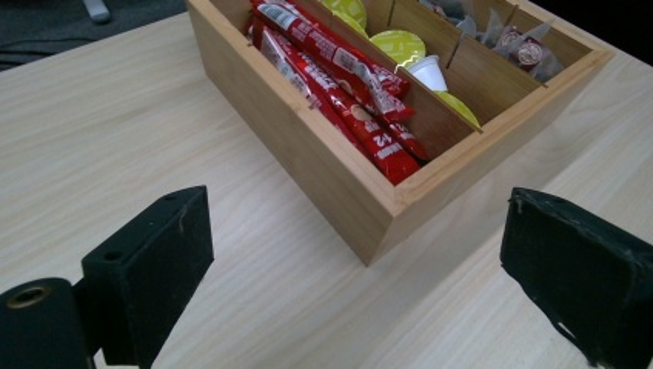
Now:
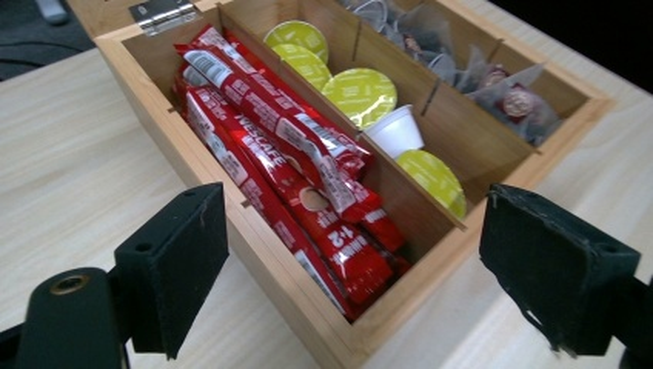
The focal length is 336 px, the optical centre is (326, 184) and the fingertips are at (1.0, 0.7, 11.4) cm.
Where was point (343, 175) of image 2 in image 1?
[386, 92]
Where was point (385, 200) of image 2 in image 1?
[416, 123]
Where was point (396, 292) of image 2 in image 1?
[428, 168]
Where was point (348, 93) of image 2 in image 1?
[385, 48]
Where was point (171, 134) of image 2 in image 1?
[251, 61]
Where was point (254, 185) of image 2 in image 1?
[316, 98]
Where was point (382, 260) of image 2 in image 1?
[413, 162]
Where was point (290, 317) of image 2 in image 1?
[337, 213]
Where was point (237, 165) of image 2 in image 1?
[302, 84]
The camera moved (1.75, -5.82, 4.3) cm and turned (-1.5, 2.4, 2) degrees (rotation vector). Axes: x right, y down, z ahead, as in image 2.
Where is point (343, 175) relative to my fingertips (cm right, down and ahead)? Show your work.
In image 1: (386, 92)
Lens distortion: small
Corrected for the turn = (386, 92) rotated by (1.5, -2.4, -2) degrees = (369, 81)
Parallax in y = 81 - 175 = -94 px
Pixels from centre = 81 - 184 = -103 px
Depth = (focal length * move down - pixels from centre * move ahead) / parallax = (336 * (-5.82) - (-103) * 4.3) / (-94) = (-1955.52 - (-442.9)) / (-94) = -1512.62 / (-94) = 16.1 cm
Right of the camera = (x - centre x) * depth / focal length = (343 - 326) * 16.1 / 336 = 0.8 cm
Down from the camera = (y - centre y) * depth / focal length = (175 - 184) * 16.1 / 336 = -0.4 cm
Offset = (right, down, depth) - fingertips = (0.8, -0.4, 16.1) - (1.0, 0.7, 11.4) = (-0.2, -1.1, 4.7) cm
Between the fingers? no
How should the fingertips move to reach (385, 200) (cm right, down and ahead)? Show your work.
In image 1: (416, 123)
Lens distortion: small
Corrected for the turn = (416, 123) rotated by (1.5, -2.4, -2) degrees = (399, 112)
Parallax in y = 112 - 200 = -88 px
Pixels from centre = 112 - 184 = -72 px
Depth = (focal length * move down - pixels from centre * move ahead) / parallax = (336 * (-5.82) - (-72) * 4.3) / (-88) = (-1955.52 - (-309.6)) / (-88) = -1645.92 / (-88) = 18.7 cm
Right of the camera = (x - centre x) * depth / focal length = (385 - 326) * 18.7 / 336 = 3.3 cm
Down from the camera = (y - centre y) * depth / focal length = (200 - 184) * 18.7 / 336 = 0.9 cm
Offset = (right, down, depth) - fingertips = (3.3, 0.9, 18.7) - (1.0, 0.7, 11.4) = (2.3, 0.2, 7.3) cm
Between the fingers? no
